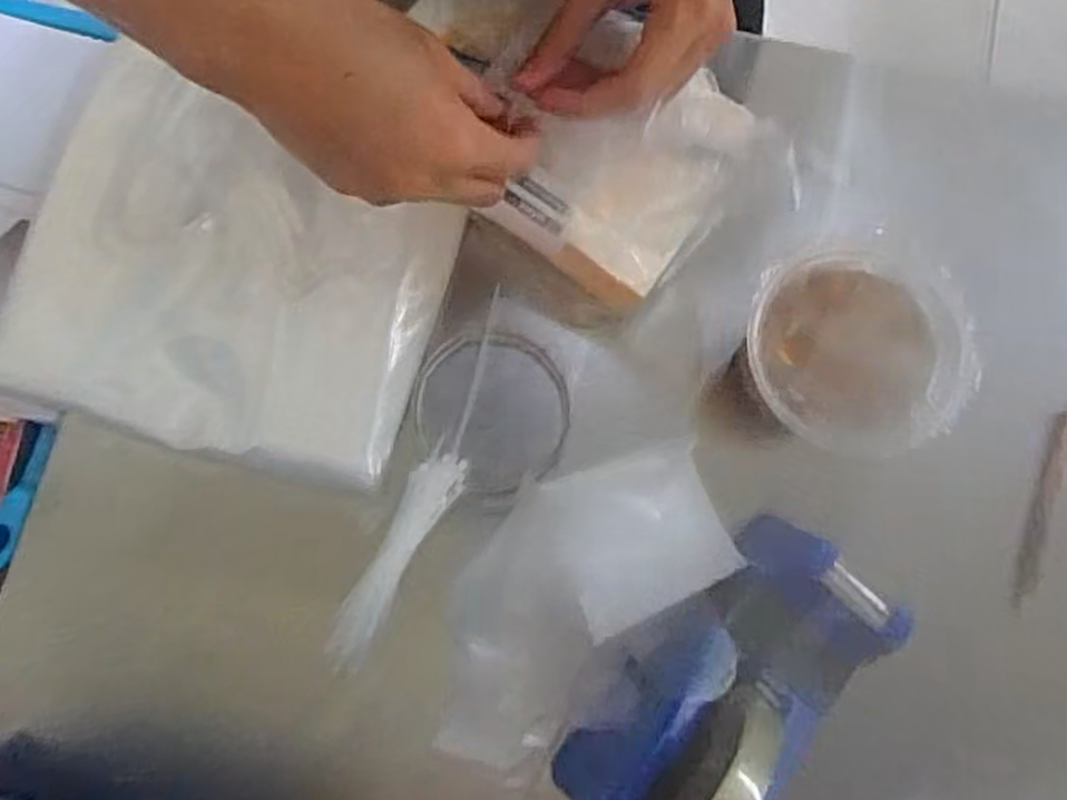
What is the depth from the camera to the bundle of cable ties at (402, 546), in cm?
41.3
